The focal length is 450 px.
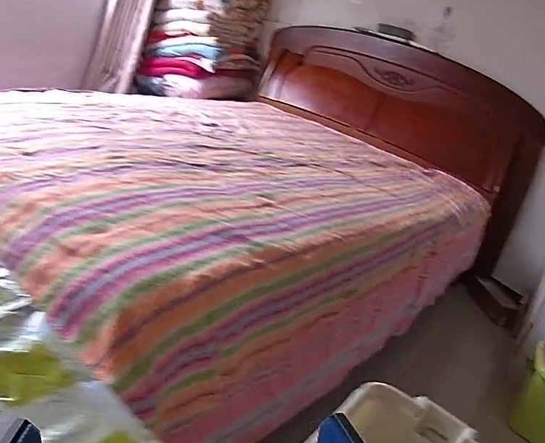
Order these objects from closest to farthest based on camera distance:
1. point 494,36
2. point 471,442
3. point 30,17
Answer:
point 471,442 → point 494,36 → point 30,17

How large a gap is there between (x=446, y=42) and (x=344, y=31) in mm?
599

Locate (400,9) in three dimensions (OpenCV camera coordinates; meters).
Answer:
(0.763, -1.197, 2.227)

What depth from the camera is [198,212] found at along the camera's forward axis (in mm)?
623

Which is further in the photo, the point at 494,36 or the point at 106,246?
the point at 494,36

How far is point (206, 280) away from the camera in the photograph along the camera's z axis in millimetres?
466

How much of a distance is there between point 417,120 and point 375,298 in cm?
153.1

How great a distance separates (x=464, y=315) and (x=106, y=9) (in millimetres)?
2820

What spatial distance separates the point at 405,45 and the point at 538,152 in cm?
87.3

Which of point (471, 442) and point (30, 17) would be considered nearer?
point (471, 442)

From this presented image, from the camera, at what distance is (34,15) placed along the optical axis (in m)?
2.31

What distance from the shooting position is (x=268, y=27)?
2761mm

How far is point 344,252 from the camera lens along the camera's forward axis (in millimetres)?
732

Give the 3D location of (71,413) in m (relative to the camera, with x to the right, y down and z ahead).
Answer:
(-0.130, 0.124, 0.248)

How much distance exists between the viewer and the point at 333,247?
70.5 centimetres

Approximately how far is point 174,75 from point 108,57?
1.730 feet

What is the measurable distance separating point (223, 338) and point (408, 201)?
0.93 meters

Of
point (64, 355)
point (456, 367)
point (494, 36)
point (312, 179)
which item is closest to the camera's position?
point (64, 355)

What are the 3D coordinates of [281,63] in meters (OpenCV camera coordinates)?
(0.087, -0.981, 2.637)

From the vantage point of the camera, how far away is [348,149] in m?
1.88

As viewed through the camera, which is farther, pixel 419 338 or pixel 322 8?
pixel 322 8

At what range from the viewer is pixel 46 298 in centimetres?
40.2

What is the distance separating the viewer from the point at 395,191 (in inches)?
52.12
